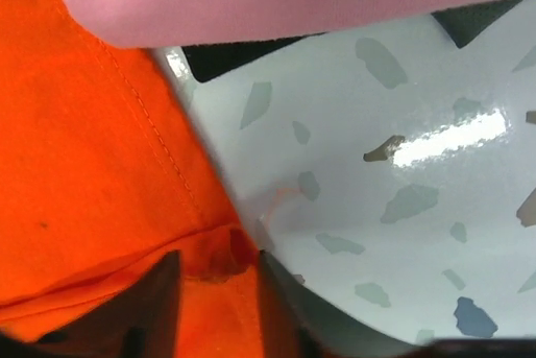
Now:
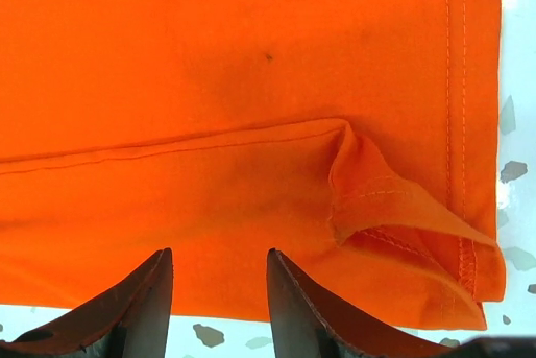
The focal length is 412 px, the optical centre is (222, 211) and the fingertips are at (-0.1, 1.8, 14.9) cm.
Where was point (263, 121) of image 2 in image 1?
[64, 279]
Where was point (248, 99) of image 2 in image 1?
[43, 261]
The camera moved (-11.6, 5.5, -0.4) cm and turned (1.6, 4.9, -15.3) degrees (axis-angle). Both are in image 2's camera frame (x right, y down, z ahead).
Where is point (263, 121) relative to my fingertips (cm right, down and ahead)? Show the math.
In image 1: (64, 279)
Lens distortion: small
Without the rotation = (64, 279) rotated by (-1.6, -4.9, 15.3) degrees = (7, 243)
Parallax in x = 7 - 263 = -256 px
Pixels from centre = 7 - 222 = -215 px
Depth = (focal length * move right - pixels from centre * move ahead) / parallax = (412 * (-11.6) - (-215) * (-0.4)) / (-256) = (-4779.2 - 86) / (-256) = -4865.2 / (-256) = 19.0 cm
Right of the camera = (x - centre x) * depth / focal length = (263 - 222) * 19.0 / 412 = 1.9 cm
Down from the camera = (y - centre y) * depth / focal length = (121 - 211) * 19.0 / 412 = -4.2 cm
Offset = (right, down, depth) - fingertips = (1.9, -4.2, 19.0) - (-0.1, 1.8, 14.9) = (2.0, -6.0, 4.1) cm
Would the fingertips close on that exact spot? no
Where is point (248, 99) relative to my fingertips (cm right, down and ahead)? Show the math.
In image 1: (43, 261)
Lens distortion: small
Without the rotation = (43, 261) rotated by (-1.6, -4.9, 15.3) degrees = (-10, 219)
Parallax in x = -10 - 248 = -258 px
Pixels from centre = -10 - 222 = -232 px
Depth = (focal length * move right - pixels from centre * move ahead) / parallax = (412 * (-11.6) - (-232) * (-0.4)) / (-258) = (-4779.2 - 92.8) / (-258) = -4872 / (-258) = 18.9 cm
Right of the camera = (x - centre x) * depth / focal length = (248 - 222) * 18.9 / 412 = 1.2 cm
Down from the camera = (y - centre y) * depth / focal length = (99 - 211) * 18.9 / 412 = -5.1 cm
Offset = (right, down, depth) - fingertips = (1.2, -5.1, 18.9) - (-0.1, 1.8, 14.9) = (1.3, -6.9, 4.0) cm
Would the fingertips close on that exact spot? no
